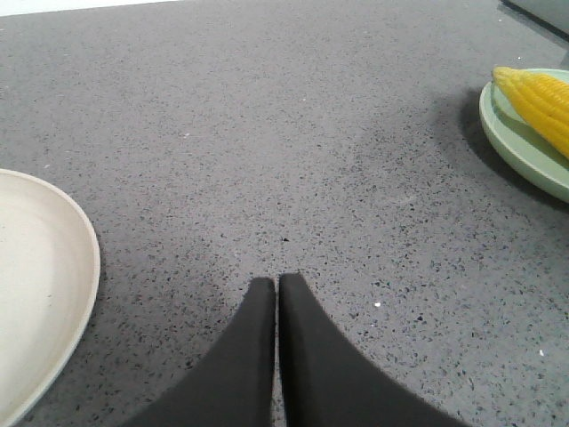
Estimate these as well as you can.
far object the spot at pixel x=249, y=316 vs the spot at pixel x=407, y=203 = The spot at pixel x=407, y=203
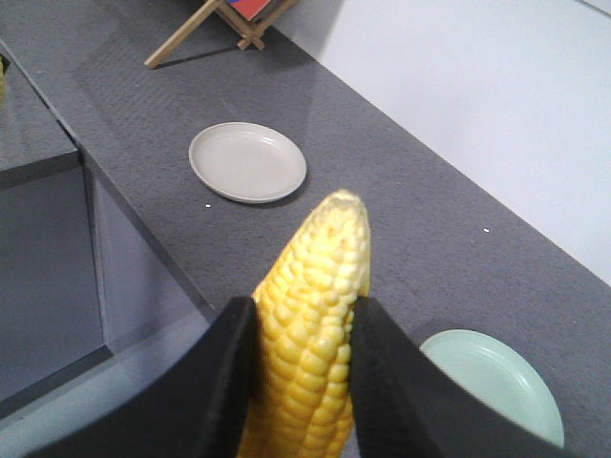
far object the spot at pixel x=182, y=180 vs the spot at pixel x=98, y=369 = The spot at pixel x=98, y=369
